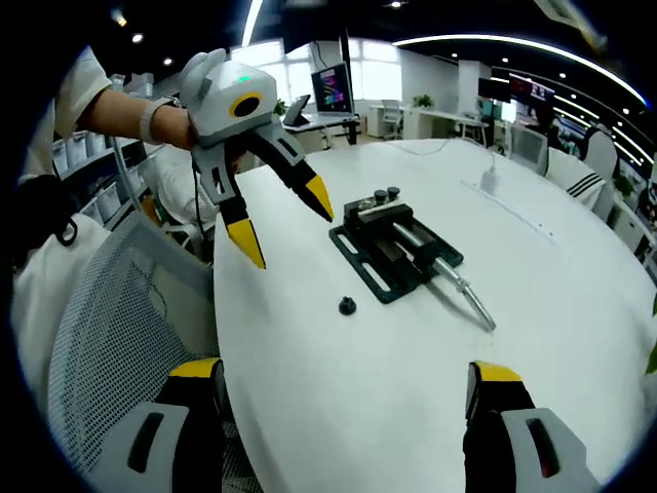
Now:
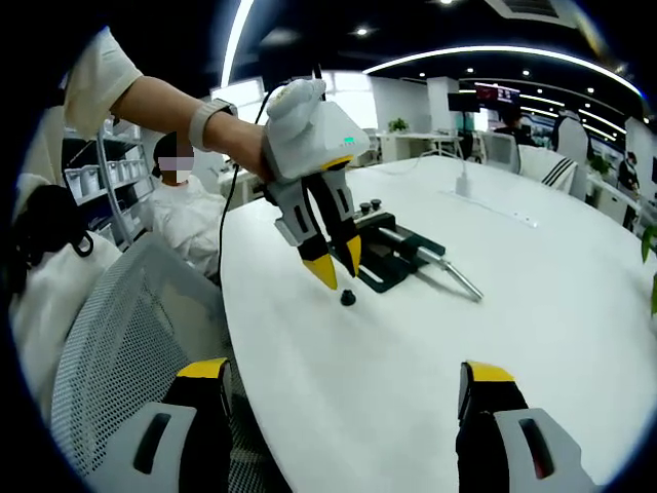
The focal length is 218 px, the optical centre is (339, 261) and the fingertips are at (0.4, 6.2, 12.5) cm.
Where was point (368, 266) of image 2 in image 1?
[375, 267]
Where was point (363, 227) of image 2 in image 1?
[375, 220]
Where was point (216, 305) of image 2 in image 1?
[207, 291]
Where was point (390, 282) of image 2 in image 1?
[397, 292]
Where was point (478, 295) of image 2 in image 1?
[491, 325]
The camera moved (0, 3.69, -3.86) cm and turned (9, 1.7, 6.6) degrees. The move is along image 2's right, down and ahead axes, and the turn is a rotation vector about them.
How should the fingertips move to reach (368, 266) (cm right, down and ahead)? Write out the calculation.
Match in image 1: (375, 267)
Lens distortion: small
Without the rotation = (375, 267) rotated by (-9, -1.7, -6.6) degrees = (371, 298)
Disparity in y = 298 - 266 = 32 px
Pixels from centre = 298 - 261 = 37 px
Depth = (focal length * move down - pixels from centre * move ahead) / disparity = (218 * 3.69 - 37 * (-3.86)) / 32 = (804.42 - (-142.82)) / 32 = 947.24 / 32 = 29.6 cm
Right of the camera = (x - centre x) * depth / focal length = (368 - 339) * 29.6 / 218 = 3.9 cm
Down from the camera = (y - centre y) * depth / focal length = (266 - 261) * 29.6 / 218 = 0.7 cm
From the fingertips = (right, down, depth) - fingertips = (3.9, 0.7, 29.6) - (0.4, 6.2, 12.5) = (3.5, -5.5, 17.1) cm
Between the fingers? no
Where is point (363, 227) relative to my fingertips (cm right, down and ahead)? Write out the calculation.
Match in image 1: (375, 220)
Lens distortion: small
Without the rotation = (375, 220) rotated by (-9, -1.7, -6.6) degrees = (365, 251)
Disparity in y = 251 - 227 = 24 px
Pixels from centre = 251 - 261 = -10 px
Depth = (focal length * move down - pixels from centre * move ahead) / disparity = (218 * 3.69 - (-10) * (-3.86)) / 24 = (804.42 - 38.6) / 24 = 765.82 / 24 = 31.9 cm
Right of the camera ≈ 3.7 cm
Down from the camera ≈ -5.0 cm
From the fingertips = (right, down, depth) - fingertips = (3.7, -5.0, 31.9) - (0.4, 6.2, 12.5) = (3.3, -11.2, 19.4) cm
Between the fingers? no
